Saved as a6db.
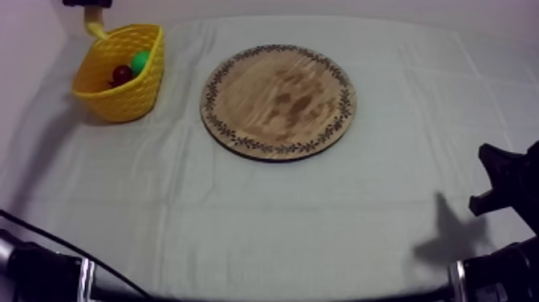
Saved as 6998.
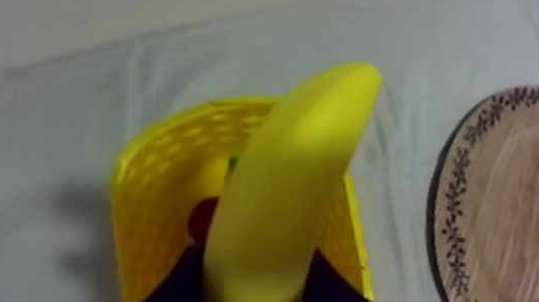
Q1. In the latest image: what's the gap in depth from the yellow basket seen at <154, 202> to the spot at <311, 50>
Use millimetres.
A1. The spot at <311, 50> is 117mm farther back.

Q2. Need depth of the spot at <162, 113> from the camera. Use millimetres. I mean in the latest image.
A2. Roughly 448mm from the viewpoint.

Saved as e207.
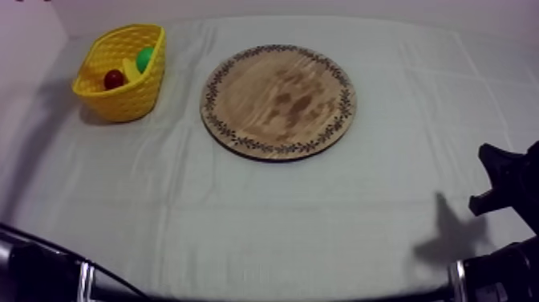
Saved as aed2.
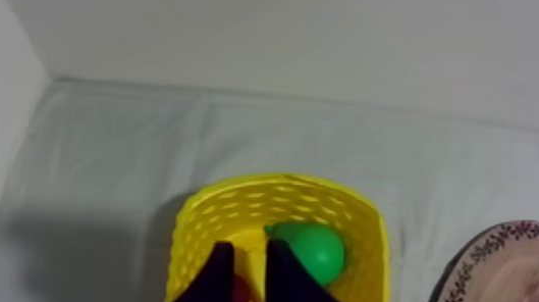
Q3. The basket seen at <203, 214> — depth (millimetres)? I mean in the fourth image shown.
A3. Its depth is about 370mm.

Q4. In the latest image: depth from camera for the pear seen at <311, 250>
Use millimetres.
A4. I'd estimate 393mm.

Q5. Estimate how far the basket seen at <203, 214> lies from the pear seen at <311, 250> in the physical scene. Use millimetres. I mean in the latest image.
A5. Around 116mm.

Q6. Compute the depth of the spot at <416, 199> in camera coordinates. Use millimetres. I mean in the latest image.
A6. It's 485mm away.

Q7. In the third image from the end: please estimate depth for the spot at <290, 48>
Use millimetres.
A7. The depth is 461mm.

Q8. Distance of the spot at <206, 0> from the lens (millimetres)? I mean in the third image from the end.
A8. Roughly 449mm from the viewpoint.

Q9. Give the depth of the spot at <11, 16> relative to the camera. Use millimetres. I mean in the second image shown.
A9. I'd estimate 390mm.

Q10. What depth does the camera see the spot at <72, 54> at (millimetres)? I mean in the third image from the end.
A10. I'd estimate 484mm.

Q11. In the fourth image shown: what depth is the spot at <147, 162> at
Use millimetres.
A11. Around 486mm.

